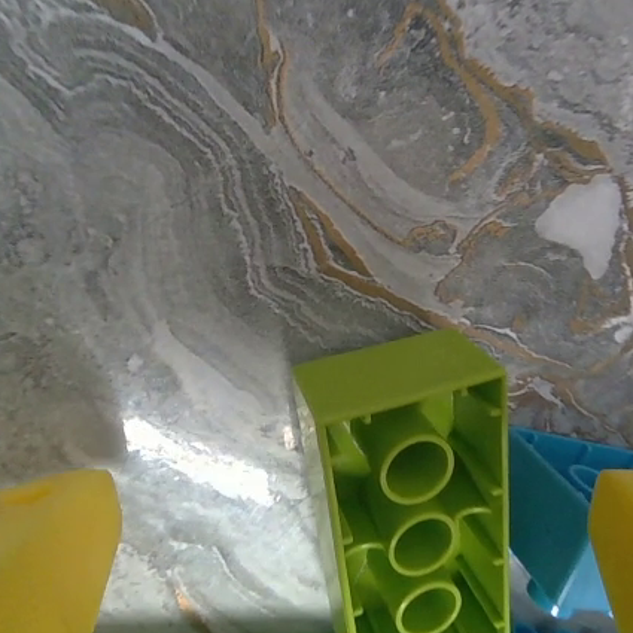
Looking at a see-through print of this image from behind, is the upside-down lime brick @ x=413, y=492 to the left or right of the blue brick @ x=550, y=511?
right
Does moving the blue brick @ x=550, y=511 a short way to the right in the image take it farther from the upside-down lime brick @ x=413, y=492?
yes
